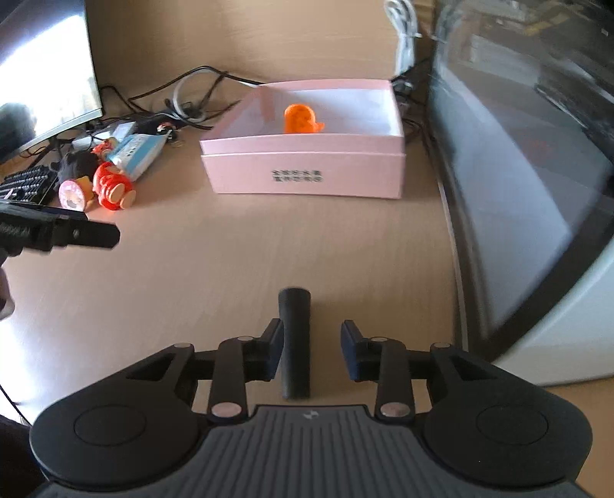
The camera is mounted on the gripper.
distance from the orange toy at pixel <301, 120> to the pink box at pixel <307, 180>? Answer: Close to 11.9 cm.
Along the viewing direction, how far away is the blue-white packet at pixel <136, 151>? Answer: Maybe 33.1 cm.
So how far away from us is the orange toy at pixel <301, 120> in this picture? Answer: Depth: 33.4 cm.
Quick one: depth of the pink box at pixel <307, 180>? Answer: Its depth is about 27.2 cm.
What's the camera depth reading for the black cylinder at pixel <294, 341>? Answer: 15.1 cm or so.
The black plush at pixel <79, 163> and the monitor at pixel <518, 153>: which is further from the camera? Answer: The black plush is further.
